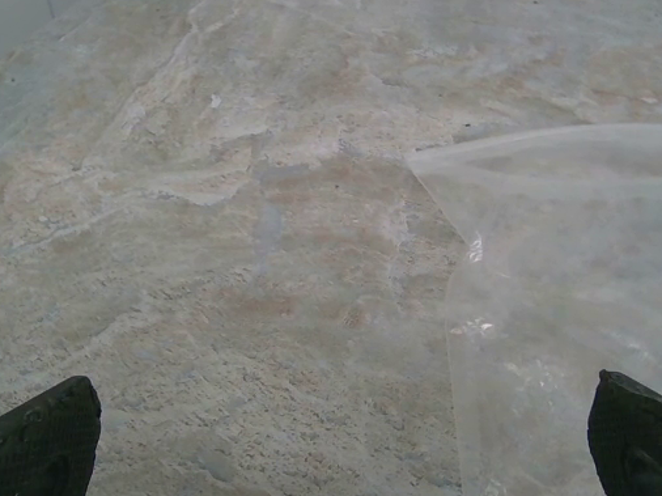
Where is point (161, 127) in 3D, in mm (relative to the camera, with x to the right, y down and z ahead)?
(-79, -56, 237)

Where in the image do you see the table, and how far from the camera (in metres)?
(182,237), 0.191 metres

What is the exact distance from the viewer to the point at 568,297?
178 mm

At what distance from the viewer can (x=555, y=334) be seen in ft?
0.55

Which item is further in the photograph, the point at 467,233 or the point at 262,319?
the point at 467,233

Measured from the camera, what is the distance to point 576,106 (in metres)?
0.26

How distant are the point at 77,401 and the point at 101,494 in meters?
0.06

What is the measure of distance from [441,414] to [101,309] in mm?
112

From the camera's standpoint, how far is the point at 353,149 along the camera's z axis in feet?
0.76

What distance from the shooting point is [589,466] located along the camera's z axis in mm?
140

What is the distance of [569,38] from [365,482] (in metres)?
0.30

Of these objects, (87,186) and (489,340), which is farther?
(87,186)

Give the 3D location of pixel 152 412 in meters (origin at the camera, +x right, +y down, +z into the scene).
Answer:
(-0.050, 0.046, 0.146)

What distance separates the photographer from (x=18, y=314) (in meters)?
0.17

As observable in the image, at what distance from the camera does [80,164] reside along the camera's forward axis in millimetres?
218

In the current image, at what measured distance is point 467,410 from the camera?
149 mm

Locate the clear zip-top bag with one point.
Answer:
(599,301)

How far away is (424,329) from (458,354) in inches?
0.52

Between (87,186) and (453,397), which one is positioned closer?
(453,397)
